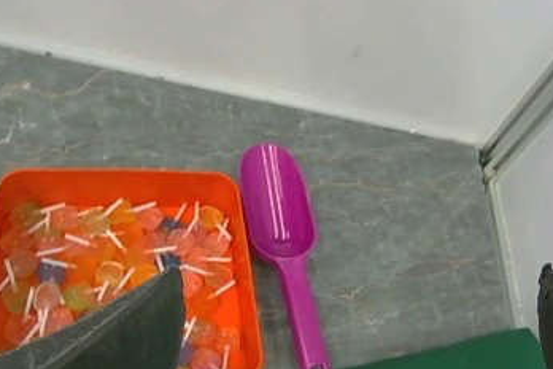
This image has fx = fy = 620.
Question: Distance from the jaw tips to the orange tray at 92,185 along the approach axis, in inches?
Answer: Something like 10.1 inches.

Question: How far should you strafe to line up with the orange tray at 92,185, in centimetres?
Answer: I'd say 22.1 centimetres to the left.

